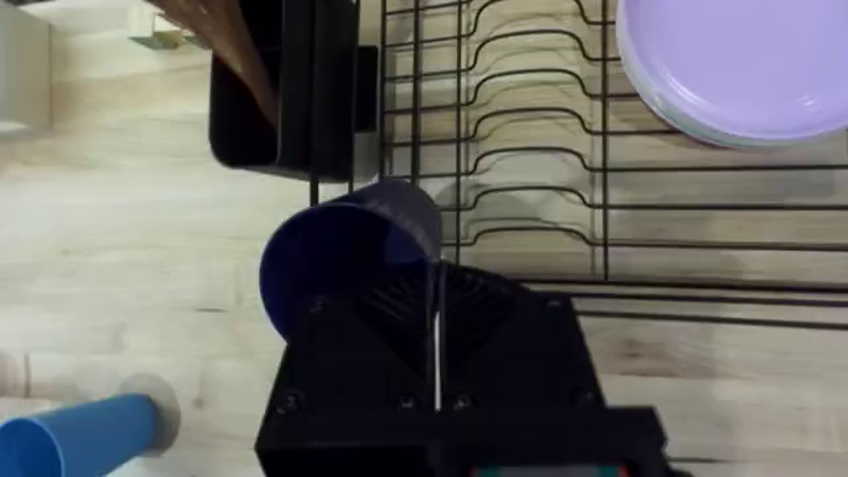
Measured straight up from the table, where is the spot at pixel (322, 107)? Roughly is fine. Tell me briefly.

Its height is 9cm.

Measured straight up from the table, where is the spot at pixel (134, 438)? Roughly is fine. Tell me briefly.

Its height is 3cm.

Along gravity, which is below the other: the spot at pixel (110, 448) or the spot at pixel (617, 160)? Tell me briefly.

It's the spot at pixel (617, 160).

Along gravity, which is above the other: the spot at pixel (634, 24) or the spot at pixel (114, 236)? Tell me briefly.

It's the spot at pixel (634, 24).

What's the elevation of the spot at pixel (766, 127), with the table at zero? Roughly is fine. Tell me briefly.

Its height is 7cm.

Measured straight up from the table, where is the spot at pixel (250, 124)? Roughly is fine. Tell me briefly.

Its height is 10cm.

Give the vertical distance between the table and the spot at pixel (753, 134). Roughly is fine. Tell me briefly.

Its height is 7cm.

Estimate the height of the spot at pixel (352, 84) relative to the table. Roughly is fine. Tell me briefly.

It's 5cm up.

